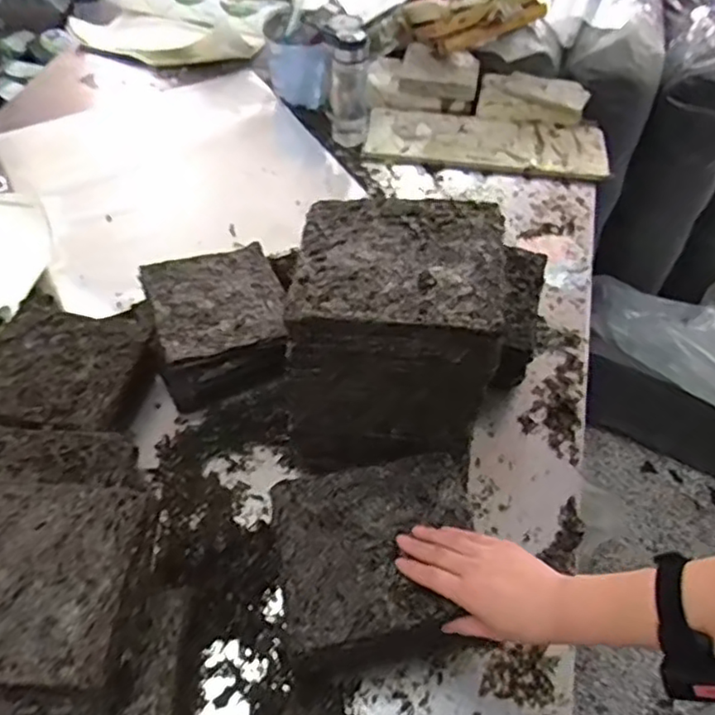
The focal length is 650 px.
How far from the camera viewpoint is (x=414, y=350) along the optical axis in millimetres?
612

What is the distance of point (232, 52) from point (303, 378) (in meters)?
1.05

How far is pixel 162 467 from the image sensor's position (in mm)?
813

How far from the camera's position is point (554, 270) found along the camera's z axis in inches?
42.61

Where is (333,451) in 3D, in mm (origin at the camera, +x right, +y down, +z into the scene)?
(-30, 114, 777)

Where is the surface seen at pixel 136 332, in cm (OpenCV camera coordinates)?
(-30.2, -3.4, 87.7)

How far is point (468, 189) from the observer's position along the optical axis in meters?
1.21

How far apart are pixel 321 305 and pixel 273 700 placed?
0.41 metres

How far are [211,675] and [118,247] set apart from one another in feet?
2.42

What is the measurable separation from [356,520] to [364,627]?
0.11 metres

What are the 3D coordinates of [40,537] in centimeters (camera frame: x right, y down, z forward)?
(-29.9, 17.0, 59.3)

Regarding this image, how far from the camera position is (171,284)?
91.9cm

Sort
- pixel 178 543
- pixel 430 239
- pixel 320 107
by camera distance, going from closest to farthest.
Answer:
pixel 430 239, pixel 178 543, pixel 320 107

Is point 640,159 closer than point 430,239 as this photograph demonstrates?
No

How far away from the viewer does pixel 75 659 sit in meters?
0.54

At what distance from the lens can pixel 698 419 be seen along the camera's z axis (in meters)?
1.55

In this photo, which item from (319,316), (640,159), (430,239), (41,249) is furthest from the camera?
(640,159)

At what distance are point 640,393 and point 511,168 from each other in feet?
2.34

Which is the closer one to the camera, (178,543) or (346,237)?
(346,237)

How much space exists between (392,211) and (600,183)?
2.276 feet

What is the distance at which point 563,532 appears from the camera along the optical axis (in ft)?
2.57

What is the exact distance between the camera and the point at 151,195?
115.4cm
